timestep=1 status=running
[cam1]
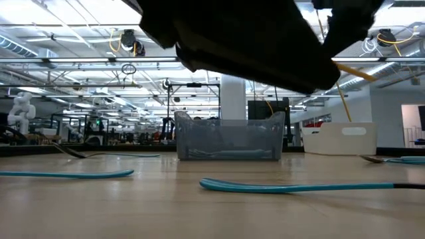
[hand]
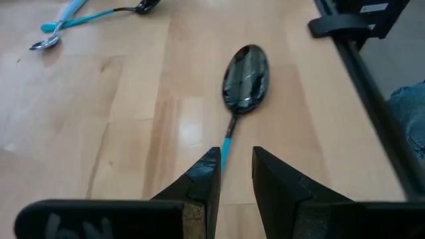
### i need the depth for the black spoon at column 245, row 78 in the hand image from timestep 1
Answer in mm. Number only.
184

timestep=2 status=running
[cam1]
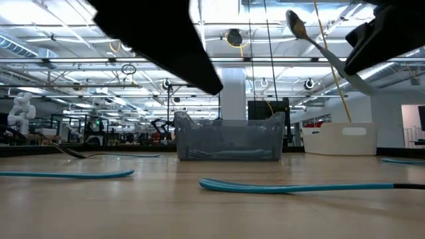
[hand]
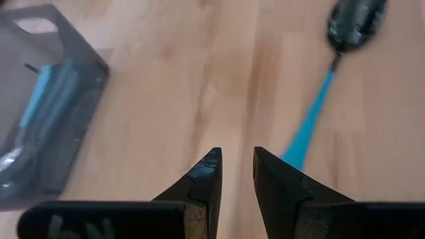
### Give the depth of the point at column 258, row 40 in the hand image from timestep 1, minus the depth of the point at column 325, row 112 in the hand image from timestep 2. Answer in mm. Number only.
68

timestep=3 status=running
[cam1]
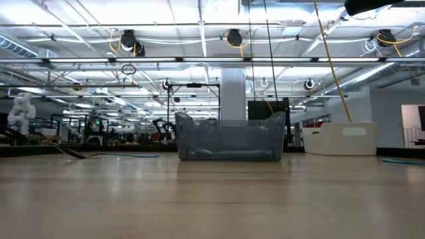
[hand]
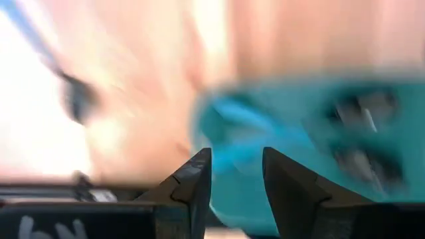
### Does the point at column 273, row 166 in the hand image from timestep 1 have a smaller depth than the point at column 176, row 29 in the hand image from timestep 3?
yes

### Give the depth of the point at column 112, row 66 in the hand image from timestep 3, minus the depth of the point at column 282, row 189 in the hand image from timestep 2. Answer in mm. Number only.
214

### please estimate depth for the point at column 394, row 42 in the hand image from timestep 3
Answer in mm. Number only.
212

